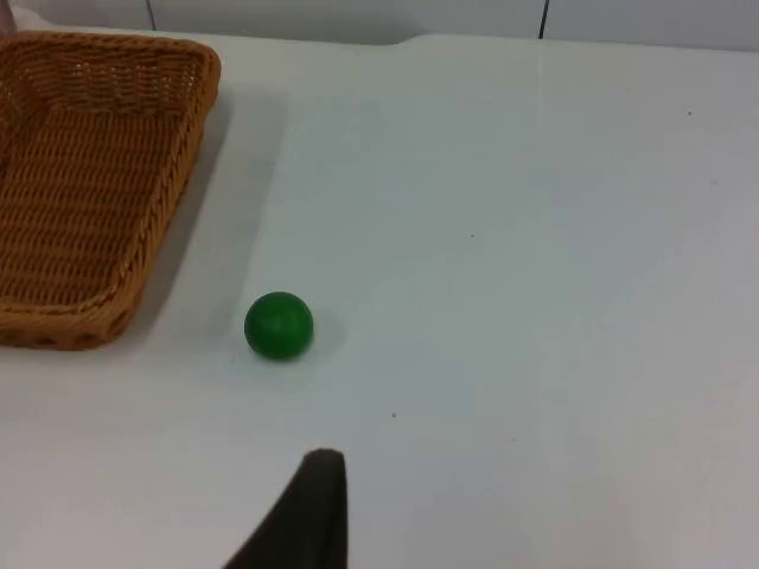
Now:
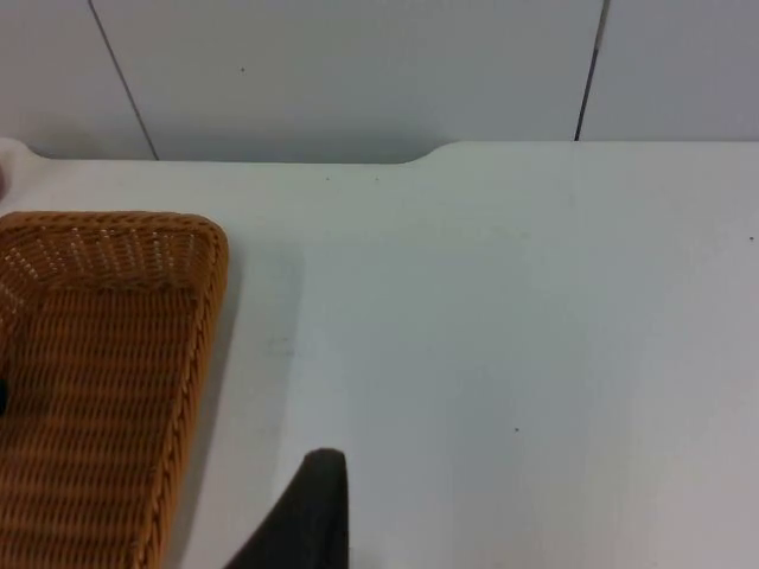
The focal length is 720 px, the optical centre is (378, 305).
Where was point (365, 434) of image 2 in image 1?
[334, 232]
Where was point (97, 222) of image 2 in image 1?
[103, 42]
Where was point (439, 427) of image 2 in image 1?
[400, 231]
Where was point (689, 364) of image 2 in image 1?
[626, 198]
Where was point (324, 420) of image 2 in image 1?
[297, 221]
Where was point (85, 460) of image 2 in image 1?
[75, 231]
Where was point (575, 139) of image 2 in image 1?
[539, 37]
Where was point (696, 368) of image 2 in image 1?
[632, 200]
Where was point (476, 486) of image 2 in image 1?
[430, 273]
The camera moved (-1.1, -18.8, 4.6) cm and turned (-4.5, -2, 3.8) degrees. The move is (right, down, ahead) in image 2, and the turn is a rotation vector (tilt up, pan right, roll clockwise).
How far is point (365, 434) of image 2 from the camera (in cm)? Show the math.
Match in image 1: (334, 232)
Lens distortion: small
Corrected for the turn = (334, 232) rotated by (4.5, 2, -3.8) degrees = (352, 177)
Disparity in y = 177 - 434 = -257 px
Pixels from centre = 177 - 305 = -128 px
Depth = (focal length * move down - pixels from centre * move ahead) / disparity = (720 * (-18.8) - (-128) * 4.6) / (-257) = (-13536 - (-588.8)) / (-257) = -12947.2 / (-257) = 50.4 cm
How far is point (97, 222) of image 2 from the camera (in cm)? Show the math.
Match in image 1: (103, 42)
Lens distortion: small
Corrected for the turn = (103, 42) rotated by (4.5, 2, -3.8) degrees = (104, -1)
Disparity in y = -1 - 222 = -223 px
Pixels from centre = -1 - 305 = -306 px
Depth = (focal length * move down - pixels from centre * move ahead) / disparity = (720 * (-18.8) - (-306) * 4.6) / (-223) = (-13536 - (-1407.6)) / (-223) = -12128.4 / (-223) = 54.4 cm
